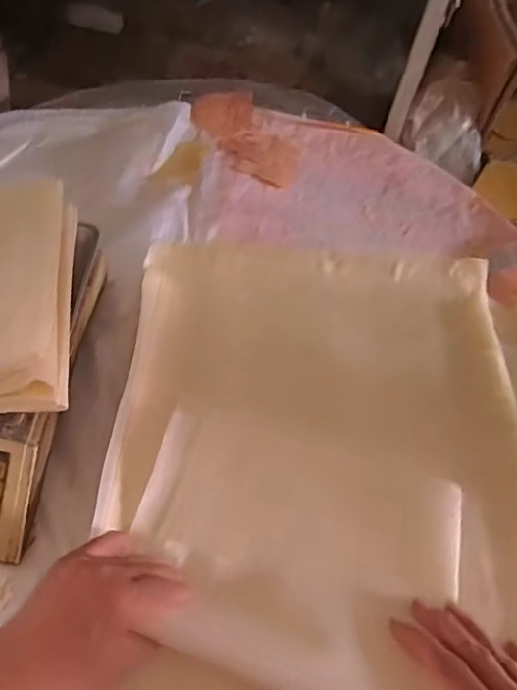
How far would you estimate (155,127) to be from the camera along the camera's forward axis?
2.764 ft

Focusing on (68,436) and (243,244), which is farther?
(243,244)

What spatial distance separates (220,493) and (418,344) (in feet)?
0.83

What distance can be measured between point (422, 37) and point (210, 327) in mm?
511

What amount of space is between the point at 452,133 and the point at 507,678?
749 millimetres

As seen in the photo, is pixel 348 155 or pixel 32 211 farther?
pixel 348 155

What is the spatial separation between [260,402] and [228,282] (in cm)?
16.0

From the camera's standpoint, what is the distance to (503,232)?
813 millimetres

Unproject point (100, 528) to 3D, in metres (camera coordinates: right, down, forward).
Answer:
(-0.125, 0.141, 0.445)

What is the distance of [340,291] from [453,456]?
0.21 meters

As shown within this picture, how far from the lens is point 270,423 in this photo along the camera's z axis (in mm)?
528

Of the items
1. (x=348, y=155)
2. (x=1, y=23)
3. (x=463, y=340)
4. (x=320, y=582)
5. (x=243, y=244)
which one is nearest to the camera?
(x=320, y=582)

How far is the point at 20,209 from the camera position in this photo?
0.52m

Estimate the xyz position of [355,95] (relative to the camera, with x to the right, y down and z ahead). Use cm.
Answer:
(16.7, -47.7, 120.1)

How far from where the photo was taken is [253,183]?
0.80 meters

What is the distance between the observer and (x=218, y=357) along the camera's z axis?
0.58 m

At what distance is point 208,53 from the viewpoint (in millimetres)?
1220

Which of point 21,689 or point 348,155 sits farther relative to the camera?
point 348,155

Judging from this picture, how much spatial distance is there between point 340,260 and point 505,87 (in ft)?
1.32

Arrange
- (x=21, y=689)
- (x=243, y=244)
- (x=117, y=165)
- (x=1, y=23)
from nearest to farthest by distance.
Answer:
(x=21, y=689)
(x=243, y=244)
(x=117, y=165)
(x=1, y=23)

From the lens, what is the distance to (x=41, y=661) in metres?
0.33

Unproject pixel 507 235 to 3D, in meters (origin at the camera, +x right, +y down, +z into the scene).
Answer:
(0.287, -0.135, 0.809)

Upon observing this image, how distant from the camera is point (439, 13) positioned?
2.652ft
